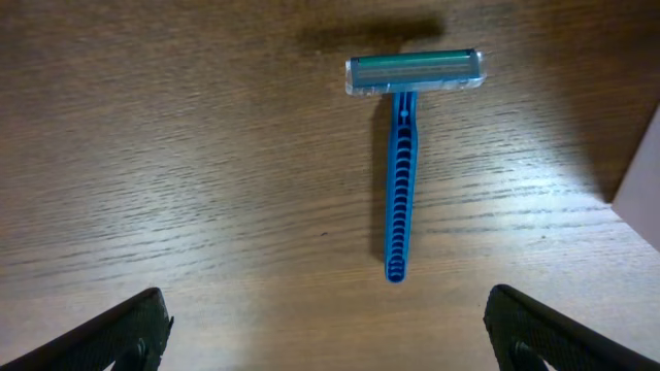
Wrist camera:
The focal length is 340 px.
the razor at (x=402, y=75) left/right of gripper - Right
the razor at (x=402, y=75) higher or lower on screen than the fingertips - Higher
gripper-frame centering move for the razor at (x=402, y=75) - 2.3 cm right and 5.7 cm up
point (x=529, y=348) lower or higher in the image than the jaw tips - Lower
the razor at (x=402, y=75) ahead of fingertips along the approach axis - 3.9 cm
